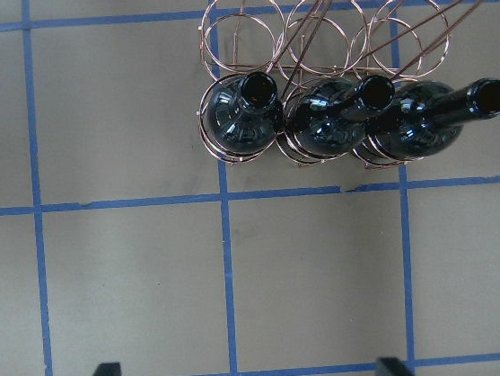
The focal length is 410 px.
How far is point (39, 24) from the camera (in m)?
0.536
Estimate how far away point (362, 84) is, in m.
0.300
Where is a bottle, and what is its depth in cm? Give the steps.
Pixel: (425, 117)
Edge pixels: (427, 81), (444, 147)
Apparent span = √((444 - 427)² + (147 - 81)²) = 68 px
Real span ≈ 6.4 cm
Depth = focal length × real span / apparent span = 410 × 6.4 / 68 = 38.6 cm
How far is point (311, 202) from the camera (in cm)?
54.8
